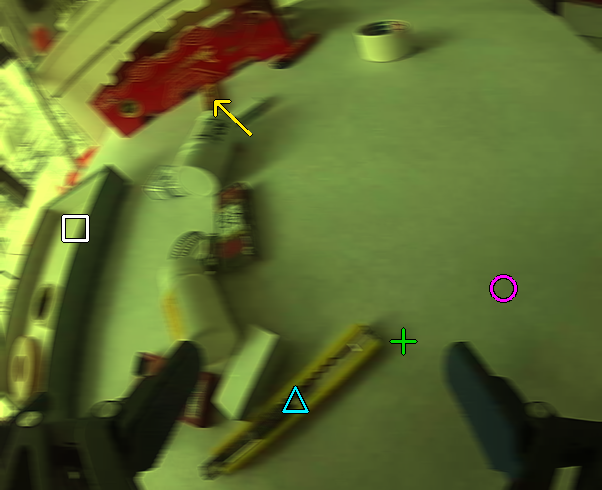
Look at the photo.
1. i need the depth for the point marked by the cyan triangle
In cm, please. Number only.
14.1
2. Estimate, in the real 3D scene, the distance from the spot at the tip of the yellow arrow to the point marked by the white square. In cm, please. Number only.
24.8
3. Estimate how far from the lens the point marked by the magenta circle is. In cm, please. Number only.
13.2
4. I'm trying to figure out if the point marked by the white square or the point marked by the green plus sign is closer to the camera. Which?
point marked by the green plus sign
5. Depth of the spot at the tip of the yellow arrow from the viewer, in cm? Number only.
32.6
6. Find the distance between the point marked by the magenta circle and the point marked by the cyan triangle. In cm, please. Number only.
11.9
